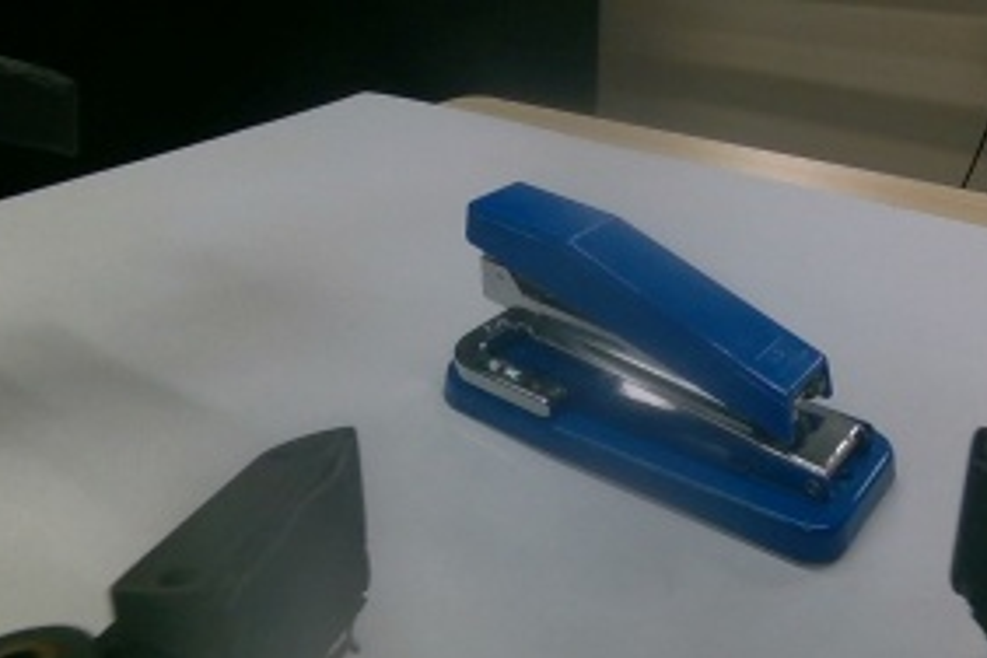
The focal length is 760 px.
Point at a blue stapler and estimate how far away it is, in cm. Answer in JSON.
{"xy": [631, 369], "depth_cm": 21.1}
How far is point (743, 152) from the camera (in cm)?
49.2
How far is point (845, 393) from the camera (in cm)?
23.9
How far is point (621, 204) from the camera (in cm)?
36.9
